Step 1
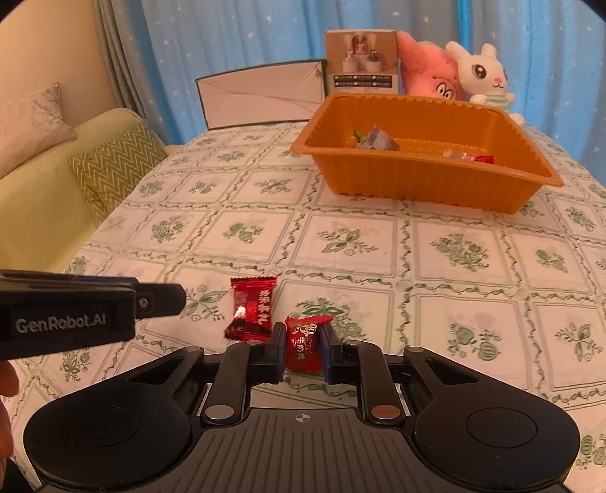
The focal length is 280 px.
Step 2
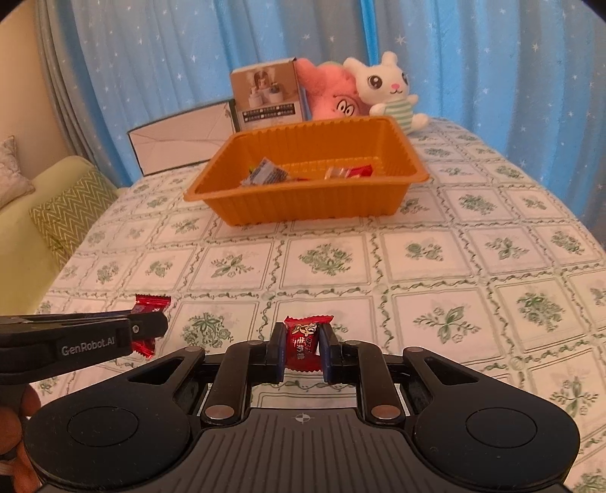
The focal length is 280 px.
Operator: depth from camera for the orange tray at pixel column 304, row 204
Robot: approx. 31.3 cm
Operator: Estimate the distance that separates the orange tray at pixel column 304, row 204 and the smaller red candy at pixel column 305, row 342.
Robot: approx. 21.4 cm
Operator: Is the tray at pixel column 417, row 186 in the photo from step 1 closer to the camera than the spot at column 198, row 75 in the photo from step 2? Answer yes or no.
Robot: yes
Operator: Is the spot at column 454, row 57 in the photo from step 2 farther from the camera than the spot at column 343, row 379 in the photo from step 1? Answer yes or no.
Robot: yes
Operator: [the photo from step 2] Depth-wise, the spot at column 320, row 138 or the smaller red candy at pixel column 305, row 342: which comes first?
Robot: the smaller red candy at pixel column 305, row 342
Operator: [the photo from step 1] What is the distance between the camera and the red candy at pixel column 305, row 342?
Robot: approx. 12.4 cm
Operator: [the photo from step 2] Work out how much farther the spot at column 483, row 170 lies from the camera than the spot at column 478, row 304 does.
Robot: approx. 16.3 cm
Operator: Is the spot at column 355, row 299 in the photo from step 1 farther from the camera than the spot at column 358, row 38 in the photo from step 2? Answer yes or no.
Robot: no
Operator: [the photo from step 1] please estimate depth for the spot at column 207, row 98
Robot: approx. 50.9 cm
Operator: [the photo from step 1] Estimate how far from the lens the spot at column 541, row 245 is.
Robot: approx. 20.3 cm
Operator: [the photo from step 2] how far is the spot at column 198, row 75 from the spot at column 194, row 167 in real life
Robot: approx. 47.9 cm
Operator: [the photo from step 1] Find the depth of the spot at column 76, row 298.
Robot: approx. 6.5 cm
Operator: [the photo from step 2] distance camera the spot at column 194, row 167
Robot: approx. 56.6 cm
